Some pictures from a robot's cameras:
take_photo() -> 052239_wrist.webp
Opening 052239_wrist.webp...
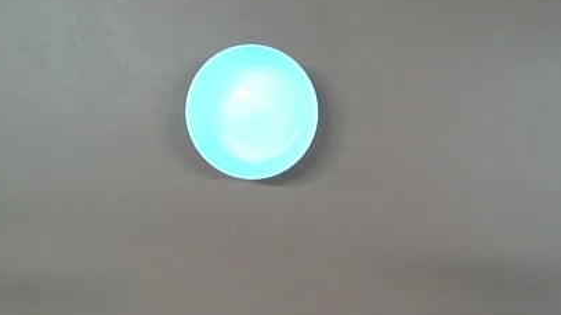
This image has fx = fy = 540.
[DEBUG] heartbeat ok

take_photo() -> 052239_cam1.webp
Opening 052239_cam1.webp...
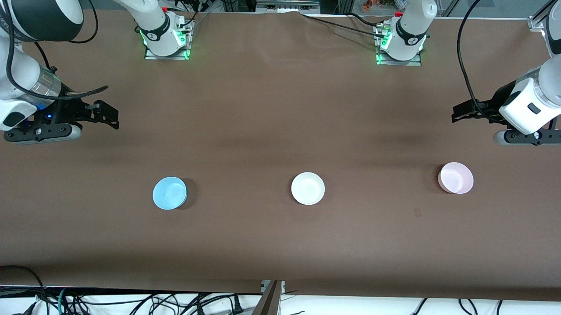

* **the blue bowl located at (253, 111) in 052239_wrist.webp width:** 4.9 inches
